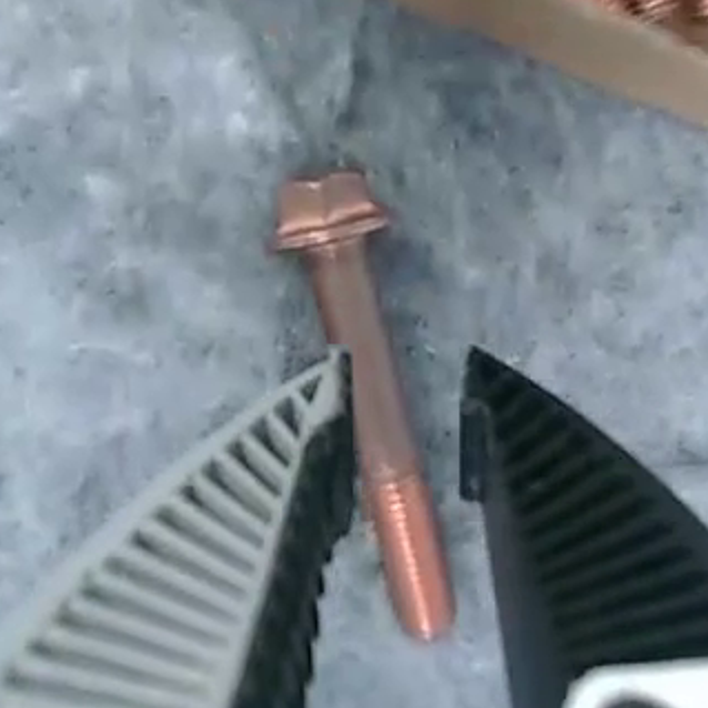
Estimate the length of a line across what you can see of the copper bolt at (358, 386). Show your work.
True size ≈ 6.6 cm
Edge pixels: (321, 176), (402, 626)
Size in pixels = √((402 − 321)² + (626 − 176)²) = 457 px
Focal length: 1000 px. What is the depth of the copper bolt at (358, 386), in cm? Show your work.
Depth = focal length × true size ÷ size in pixels = 1000 × 6.6 ÷ 457 = 14.4 cm
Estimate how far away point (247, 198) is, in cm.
13.7
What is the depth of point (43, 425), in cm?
13.3
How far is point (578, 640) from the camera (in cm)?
8.4
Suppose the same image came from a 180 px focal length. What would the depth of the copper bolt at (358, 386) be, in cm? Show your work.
Depth = focal length × true size ÷ size in pixels = 180 × 6.6 ÷ 457 = 2.6 cm
